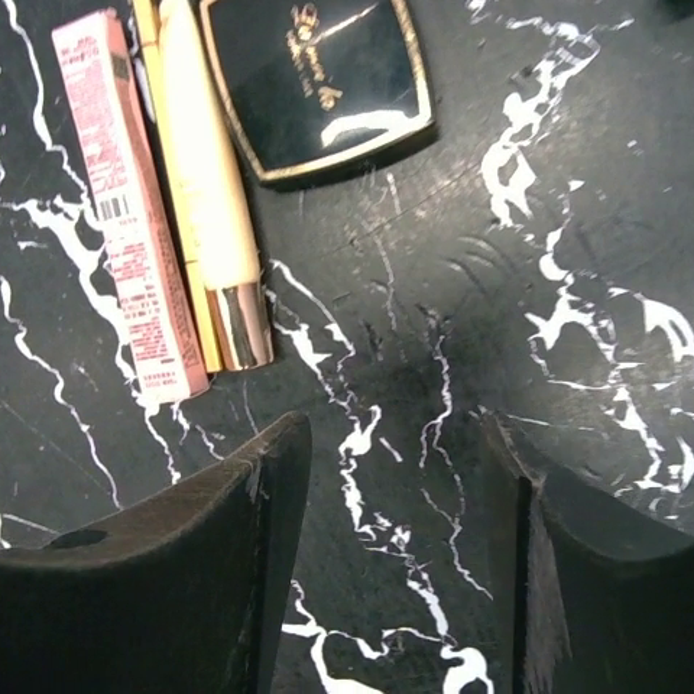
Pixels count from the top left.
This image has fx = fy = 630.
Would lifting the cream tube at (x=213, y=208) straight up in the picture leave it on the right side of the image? no
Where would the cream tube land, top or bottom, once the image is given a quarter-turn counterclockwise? bottom
